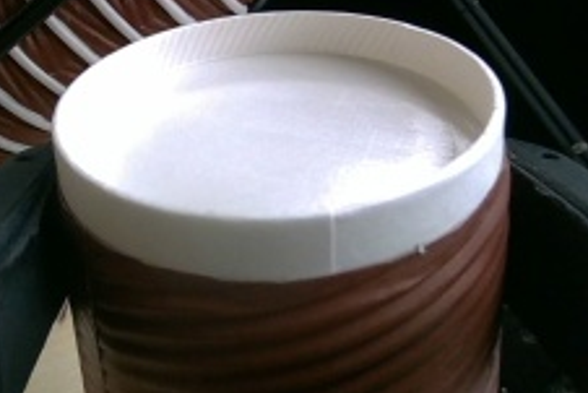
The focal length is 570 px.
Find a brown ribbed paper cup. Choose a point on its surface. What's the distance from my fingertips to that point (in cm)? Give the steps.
Where the fingertips would meet: pixel (272, 175), depth ≈ 11.4 cm
Brown ribbed paper cup: pixel (282, 162), depth ≈ 7.6 cm
Forward = object depth - fingertip depth = 7.6 - 11.4 = -3.8 cm
Right of the fingertips ≈ -0.2 cm
Down from the fingertips ≈ -0.4 cm
Total distance = √(forward² + right² + down²) = √((-3.8)² + (-0.2)² + (-0.4)²) = 3.8 cm
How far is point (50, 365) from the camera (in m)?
0.191
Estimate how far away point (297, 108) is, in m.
0.088
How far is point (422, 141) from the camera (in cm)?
7.9
